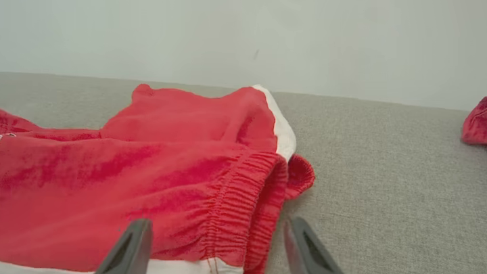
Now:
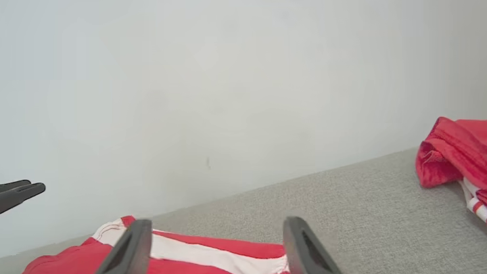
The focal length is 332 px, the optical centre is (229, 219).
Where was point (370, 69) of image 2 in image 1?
[466, 16]
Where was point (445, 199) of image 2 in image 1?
[478, 157]
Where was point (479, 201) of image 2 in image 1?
out of view
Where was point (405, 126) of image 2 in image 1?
[468, 95]
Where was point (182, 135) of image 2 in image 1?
[242, 11]
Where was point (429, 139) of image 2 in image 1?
out of view
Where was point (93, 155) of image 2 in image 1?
out of view
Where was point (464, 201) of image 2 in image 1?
out of view
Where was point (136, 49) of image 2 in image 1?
out of view
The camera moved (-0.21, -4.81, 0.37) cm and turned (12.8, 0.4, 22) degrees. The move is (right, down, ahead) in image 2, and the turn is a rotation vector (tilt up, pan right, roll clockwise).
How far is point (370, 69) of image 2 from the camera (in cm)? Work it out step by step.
In image 1: (466, 16)
Lens distortion: too large to triangulate
Depth by eye ≈ 52.8 cm
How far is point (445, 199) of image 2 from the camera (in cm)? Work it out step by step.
In image 1: (478, 157)
Lens distortion: small
Without the rotation = (478, 157) rotated by (-12.8, -0.4, -22) degrees = (438, 147)
Parallax in y = 147 − 199 = -52 px
Pixels from centre = 147 − 219 = -72 px
Depth = (focal length × move down − pixels from centre × move ahead) / parallax = (332 × (-4.81) − (-72) × 0.37) / (-52) = (-1596.92 − (-26.64)) / (-52) = -1570.28 / (-52) = 30.2 cm
